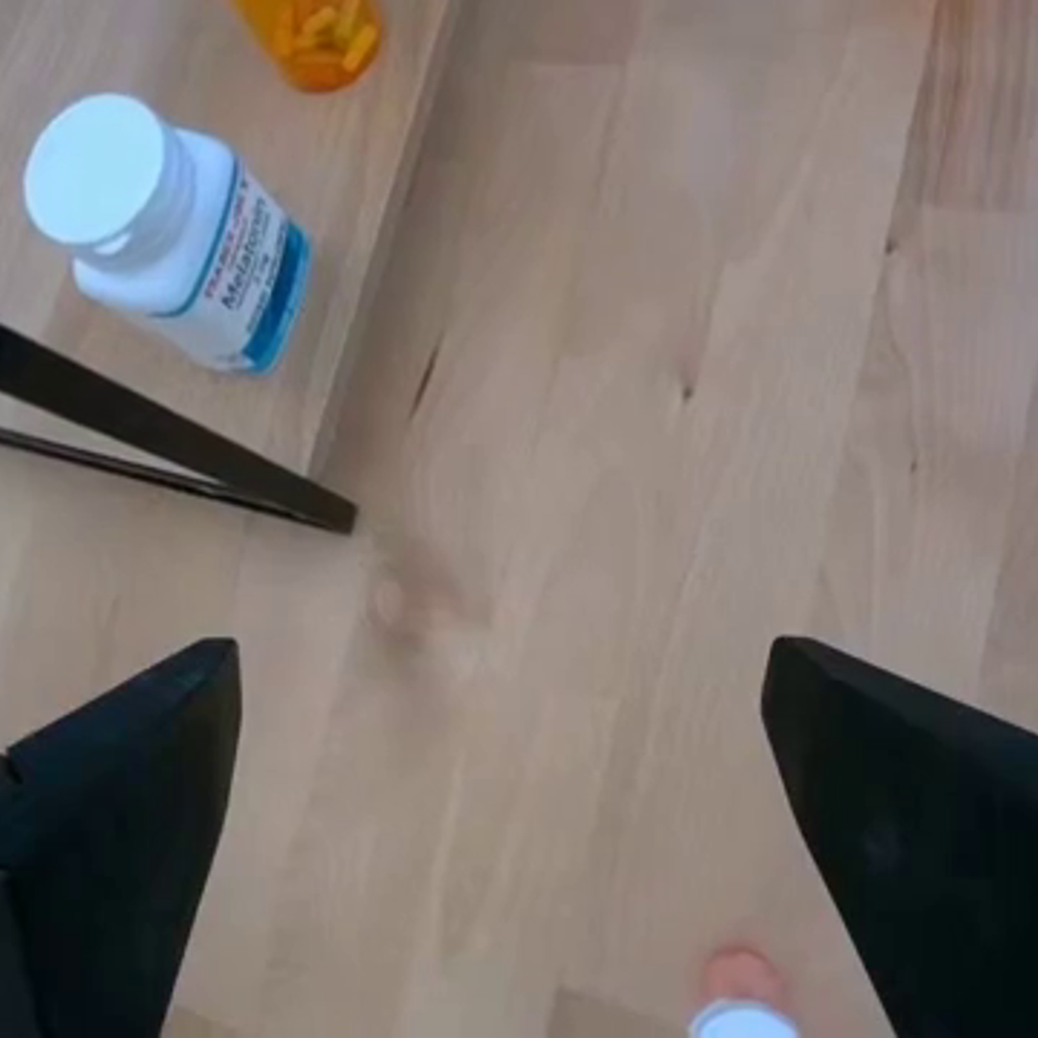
**Is the white bottle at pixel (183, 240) narrow enough relative to a 0.093 m gripper opening? Reply YES or NO.**
YES

**Horizontal centring check: should the white bottle move left or right, with the camera held still?**
Right

